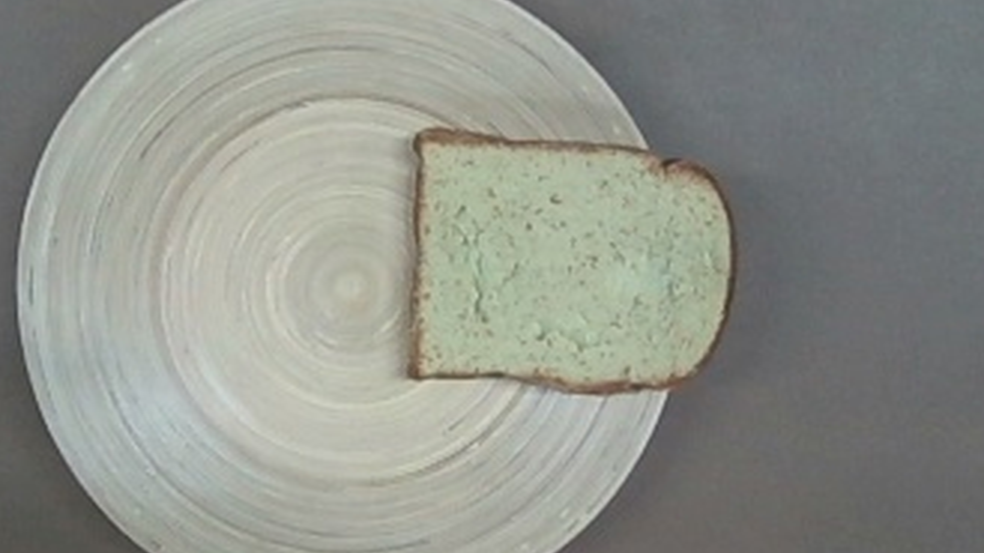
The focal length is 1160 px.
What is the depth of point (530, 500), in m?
0.543
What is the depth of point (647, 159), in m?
0.498
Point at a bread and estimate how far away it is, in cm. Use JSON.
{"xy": [569, 258], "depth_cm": 51.3}
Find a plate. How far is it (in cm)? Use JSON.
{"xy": [219, 228], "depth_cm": 54.8}
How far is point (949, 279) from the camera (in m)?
0.562
